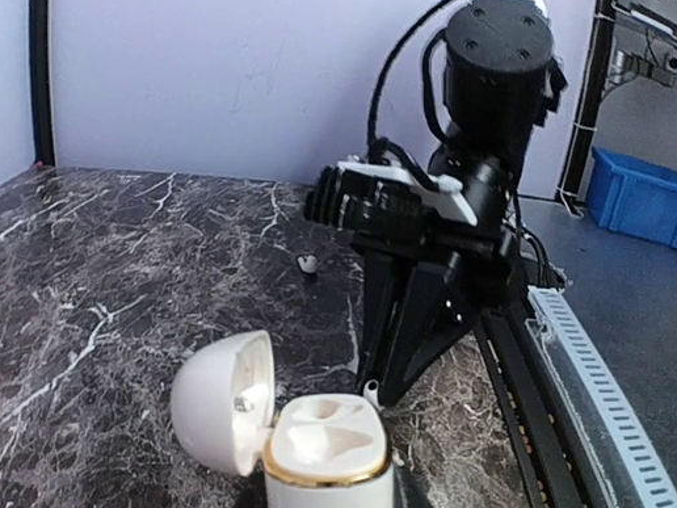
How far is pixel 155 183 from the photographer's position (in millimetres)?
655

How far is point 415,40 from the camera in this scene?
2.201ft

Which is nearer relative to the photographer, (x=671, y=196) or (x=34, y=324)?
(x=34, y=324)

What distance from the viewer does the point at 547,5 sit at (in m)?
0.63

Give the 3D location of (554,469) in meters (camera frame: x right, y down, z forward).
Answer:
(0.046, 0.046, 0.081)

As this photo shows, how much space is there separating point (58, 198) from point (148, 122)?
24.3 centimetres

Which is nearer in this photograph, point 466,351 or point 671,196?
point 466,351

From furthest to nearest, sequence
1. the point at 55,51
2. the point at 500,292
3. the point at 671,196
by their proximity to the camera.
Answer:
the point at 55,51, the point at 671,196, the point at 500,292

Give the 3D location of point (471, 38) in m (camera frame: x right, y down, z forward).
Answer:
(0.069, -0.109, 0.205)

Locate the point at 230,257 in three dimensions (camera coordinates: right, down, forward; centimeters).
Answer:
(-11.7, 0.4, 47.6)

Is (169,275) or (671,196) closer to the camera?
(169,275)

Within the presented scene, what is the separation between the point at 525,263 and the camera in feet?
1.78

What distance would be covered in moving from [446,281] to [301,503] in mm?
176

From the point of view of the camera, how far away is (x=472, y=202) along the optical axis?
0.24 metres

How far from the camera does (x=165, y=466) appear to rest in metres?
0.24

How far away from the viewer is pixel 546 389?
13.22 inches

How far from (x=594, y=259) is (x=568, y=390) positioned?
0.31m

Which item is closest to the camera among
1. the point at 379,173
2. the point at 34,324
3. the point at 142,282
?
the point at 379,173

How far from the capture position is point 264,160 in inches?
30.37

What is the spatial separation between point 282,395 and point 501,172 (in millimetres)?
210

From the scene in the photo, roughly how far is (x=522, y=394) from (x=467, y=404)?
0.05m

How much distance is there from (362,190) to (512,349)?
0.907 ft

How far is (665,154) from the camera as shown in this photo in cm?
89.1
